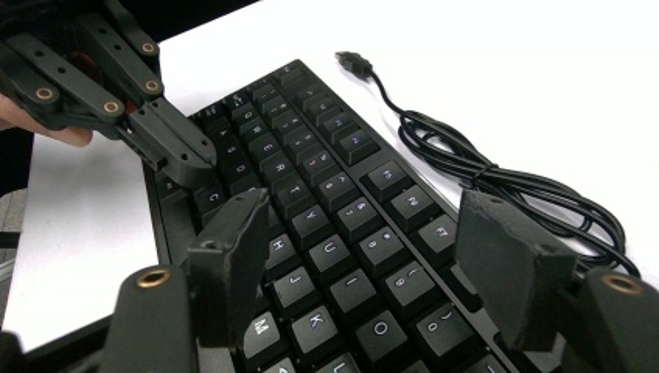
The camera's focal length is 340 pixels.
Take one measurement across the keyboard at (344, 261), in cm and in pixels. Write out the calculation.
True size ≈ 9.2 cm
Edges: (252, 323), (440, 197)
Size in pixels = √((440 - 252)² + (323 - 197)²) = 226 px
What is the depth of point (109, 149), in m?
0.258
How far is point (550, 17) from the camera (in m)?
0.244
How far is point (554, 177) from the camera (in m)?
0.162
